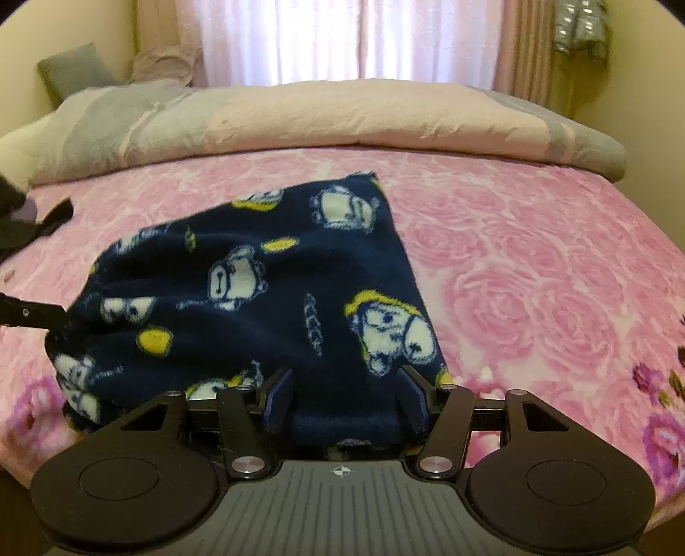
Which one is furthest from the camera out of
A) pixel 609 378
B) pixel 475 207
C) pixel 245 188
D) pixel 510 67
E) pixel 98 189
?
pixel 510 67

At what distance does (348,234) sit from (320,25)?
184.6 cm

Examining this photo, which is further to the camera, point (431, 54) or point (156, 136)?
point (431, 54)

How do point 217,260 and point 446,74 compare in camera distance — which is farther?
point 446,74

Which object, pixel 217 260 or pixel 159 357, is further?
pixel 217 260

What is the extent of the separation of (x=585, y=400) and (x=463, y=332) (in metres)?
0.14

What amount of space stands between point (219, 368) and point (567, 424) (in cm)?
18.5

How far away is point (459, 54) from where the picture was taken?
1377 millimetres

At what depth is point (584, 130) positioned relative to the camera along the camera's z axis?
2.092ft

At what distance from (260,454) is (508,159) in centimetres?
87.4

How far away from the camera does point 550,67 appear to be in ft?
4.17

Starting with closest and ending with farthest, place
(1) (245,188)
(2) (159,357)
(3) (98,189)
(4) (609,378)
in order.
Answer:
(2) (159,357) < (4) (609,378) < (1) (245,188) < (3) (98,189)

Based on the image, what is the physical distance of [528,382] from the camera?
0.778ft

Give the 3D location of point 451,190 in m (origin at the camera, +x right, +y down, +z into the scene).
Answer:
(0.197, -0.195, 0.531)

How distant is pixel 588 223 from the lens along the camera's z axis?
0.46 metres

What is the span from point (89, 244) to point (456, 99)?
1020 millimetres

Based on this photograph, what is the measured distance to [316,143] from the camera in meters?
0.69

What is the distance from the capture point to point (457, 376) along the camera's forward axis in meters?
0.25

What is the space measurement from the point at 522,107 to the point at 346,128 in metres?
0.65

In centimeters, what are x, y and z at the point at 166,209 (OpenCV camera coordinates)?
(-32.9, -16.6, 51.6)

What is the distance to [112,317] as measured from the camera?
20.7 cm

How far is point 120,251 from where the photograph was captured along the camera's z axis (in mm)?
249

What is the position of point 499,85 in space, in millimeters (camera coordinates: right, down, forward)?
(961, -1304, 1460)
